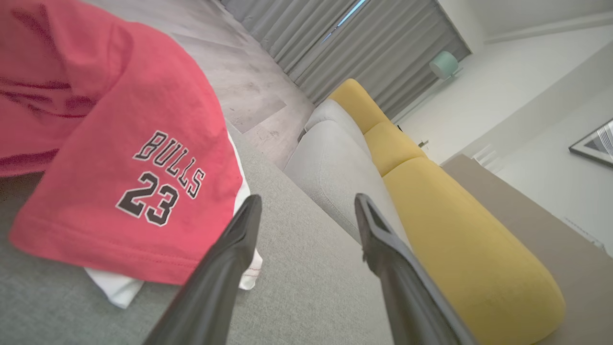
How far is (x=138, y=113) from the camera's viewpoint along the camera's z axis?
0.144 metres

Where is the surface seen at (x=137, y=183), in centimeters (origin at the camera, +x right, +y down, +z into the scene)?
(-11.4, 0.0, 15.4)

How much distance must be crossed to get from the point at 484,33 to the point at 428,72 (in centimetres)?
77.4

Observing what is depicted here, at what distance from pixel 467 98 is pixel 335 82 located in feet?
5.677

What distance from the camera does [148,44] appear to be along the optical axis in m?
0.146

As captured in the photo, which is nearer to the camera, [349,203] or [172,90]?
[172,90]

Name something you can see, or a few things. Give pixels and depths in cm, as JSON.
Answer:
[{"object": "garment", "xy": [120, 144], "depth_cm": 14.0}]

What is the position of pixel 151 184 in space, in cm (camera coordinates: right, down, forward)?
(-10.9, 0.1, 16.2)

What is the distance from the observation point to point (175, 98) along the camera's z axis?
0.167 meters

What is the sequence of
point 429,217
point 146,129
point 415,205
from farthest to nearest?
point 415,205 → point 429,217 → point 146,129

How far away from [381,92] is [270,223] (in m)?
3.562

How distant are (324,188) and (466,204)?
75.4 cm

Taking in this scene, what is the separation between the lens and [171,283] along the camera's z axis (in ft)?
0.510

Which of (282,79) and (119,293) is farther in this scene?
(282,79)

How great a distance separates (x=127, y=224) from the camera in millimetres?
147

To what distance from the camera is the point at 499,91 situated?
1.939 meters

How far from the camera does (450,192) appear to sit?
1.128m

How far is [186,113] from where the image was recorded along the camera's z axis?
0.179 meters
